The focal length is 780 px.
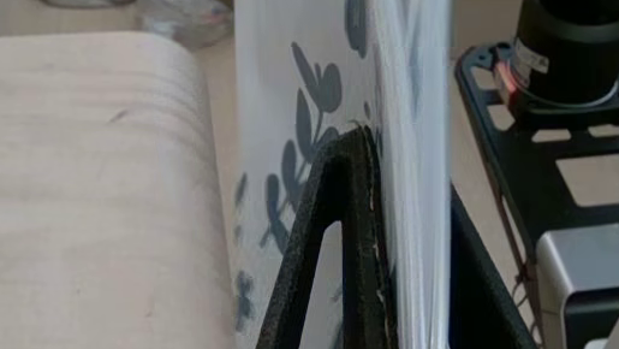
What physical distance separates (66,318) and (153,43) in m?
0.166

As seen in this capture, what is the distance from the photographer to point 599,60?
565 mm

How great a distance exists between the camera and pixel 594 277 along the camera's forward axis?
1.594 feet

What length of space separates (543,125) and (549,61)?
0.162 feet

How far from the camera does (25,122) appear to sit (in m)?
0.341

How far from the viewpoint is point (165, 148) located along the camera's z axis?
340 millimetres

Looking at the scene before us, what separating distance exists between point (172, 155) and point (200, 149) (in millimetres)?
20

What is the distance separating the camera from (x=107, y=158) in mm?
329

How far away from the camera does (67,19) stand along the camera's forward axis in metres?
1.609

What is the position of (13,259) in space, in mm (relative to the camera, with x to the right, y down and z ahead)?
(-110, 31, 289)

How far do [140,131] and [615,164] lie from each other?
0.387m

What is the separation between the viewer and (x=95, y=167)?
324mm

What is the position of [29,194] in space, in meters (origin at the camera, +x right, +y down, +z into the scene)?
(-0.112, 0.008, 0.311)

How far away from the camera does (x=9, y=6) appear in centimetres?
165.1

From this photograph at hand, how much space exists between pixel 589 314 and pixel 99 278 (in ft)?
1.034

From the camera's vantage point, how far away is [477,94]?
62.5cm

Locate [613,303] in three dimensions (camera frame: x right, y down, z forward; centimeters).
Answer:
(18.6, 7.9, 47.7)
